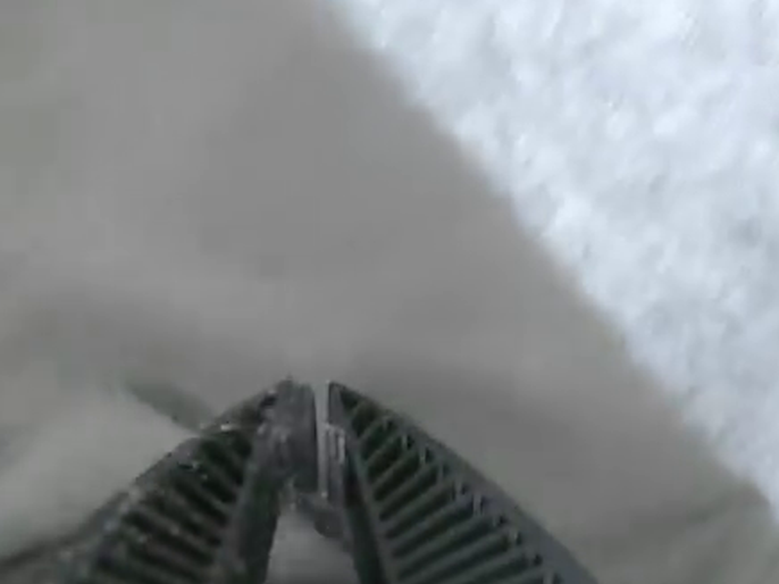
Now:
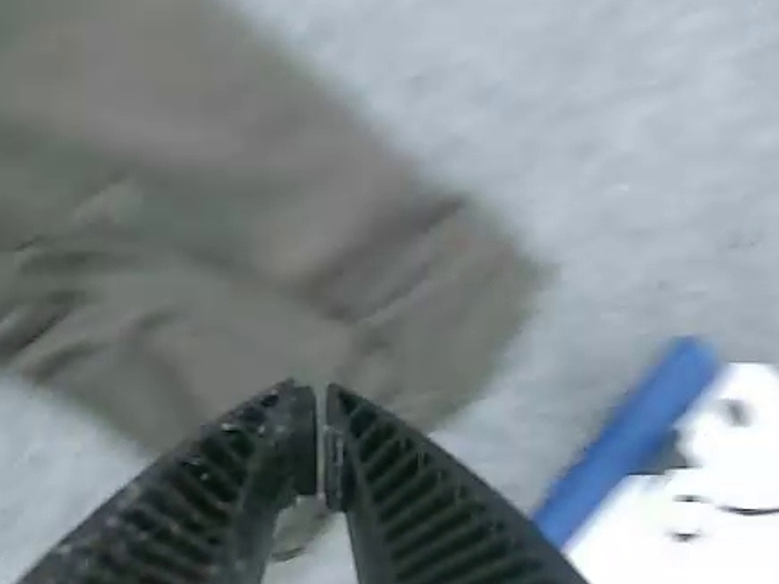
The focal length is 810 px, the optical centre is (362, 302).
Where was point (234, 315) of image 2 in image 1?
hidden
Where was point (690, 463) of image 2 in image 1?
out of view
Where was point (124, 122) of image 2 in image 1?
[76, 211]
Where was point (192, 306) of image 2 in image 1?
hidden
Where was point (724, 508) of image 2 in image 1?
out of view
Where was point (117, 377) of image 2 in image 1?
out of view
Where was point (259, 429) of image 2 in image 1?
on the gripper
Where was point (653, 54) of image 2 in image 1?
out of view
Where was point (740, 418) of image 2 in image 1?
out of view
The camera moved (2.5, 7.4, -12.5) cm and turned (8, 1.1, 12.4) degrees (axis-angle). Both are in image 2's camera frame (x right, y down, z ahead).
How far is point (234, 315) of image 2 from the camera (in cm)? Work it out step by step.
In image 1: hidden, so can't triangulate
Depth by eye ~ 27.5 cm
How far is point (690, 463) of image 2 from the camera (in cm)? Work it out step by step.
In image 1: out of view, so can't triangulate
Depth by eye ~ 27.2 cm
